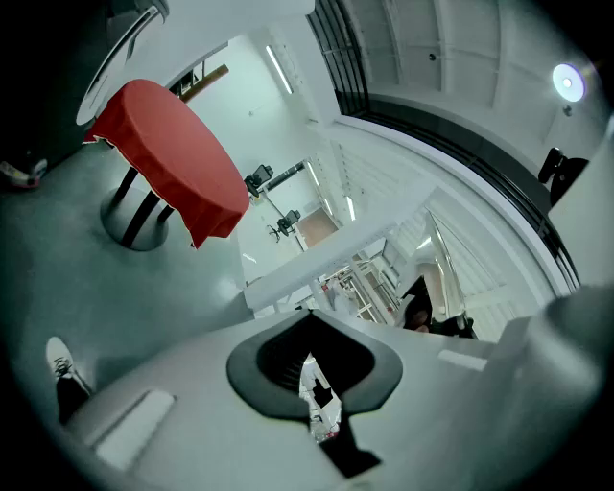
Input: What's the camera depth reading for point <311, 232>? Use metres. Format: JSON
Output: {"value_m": 5.12}
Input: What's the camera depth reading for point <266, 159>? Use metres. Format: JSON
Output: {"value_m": 3.68}
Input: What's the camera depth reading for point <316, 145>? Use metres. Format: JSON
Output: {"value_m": 3.85}
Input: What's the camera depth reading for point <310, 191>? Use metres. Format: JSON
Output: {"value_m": 5.14}
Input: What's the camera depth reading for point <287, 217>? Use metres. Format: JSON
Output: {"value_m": 4.85}
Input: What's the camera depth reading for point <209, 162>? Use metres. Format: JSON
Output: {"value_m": 0.61}
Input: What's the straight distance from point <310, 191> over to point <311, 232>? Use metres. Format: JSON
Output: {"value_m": 1.53}
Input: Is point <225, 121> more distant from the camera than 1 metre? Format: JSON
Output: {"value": true}
